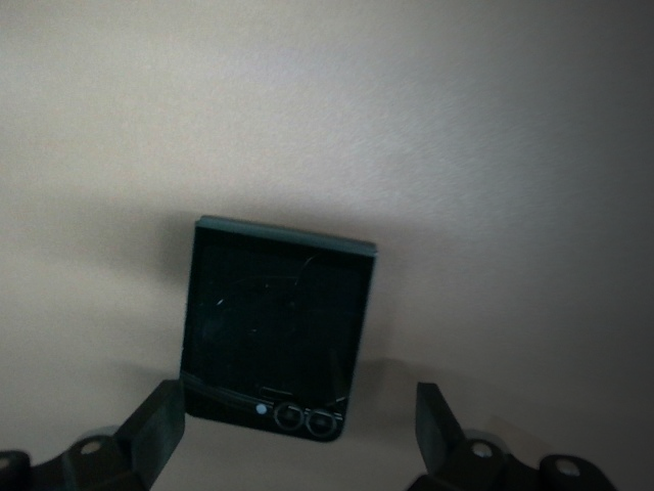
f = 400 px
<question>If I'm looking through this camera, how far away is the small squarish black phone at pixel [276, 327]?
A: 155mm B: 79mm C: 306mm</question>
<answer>A</answer>
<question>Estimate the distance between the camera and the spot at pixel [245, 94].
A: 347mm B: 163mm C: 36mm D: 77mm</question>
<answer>B</answer>
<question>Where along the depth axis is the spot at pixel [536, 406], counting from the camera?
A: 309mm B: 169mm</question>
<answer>B</answer>
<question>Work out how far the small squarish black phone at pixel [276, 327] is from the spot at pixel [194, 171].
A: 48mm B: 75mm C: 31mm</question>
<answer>B</answer>
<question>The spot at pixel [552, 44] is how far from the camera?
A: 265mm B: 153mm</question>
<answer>B</answer>
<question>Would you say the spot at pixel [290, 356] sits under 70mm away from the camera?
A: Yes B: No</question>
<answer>B</answer>
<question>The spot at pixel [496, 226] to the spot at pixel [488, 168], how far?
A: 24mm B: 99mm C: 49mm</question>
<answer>A</answer>
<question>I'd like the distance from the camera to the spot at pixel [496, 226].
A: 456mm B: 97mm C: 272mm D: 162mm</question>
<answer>D</answer>
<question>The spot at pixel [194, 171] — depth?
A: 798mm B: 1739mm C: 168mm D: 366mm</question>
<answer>C</answer>
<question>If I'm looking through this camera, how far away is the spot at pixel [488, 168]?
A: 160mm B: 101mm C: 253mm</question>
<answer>A</answer>
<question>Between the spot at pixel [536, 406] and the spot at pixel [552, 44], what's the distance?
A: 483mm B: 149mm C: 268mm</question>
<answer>B</answer>
